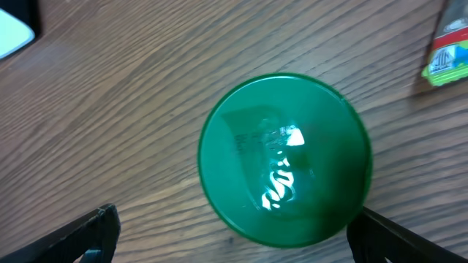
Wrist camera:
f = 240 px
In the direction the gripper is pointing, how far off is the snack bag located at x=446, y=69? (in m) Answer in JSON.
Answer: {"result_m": 0.04}
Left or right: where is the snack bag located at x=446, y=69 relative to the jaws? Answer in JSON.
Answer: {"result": "right"}
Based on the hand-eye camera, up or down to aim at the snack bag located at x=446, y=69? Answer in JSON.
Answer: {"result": "up"}
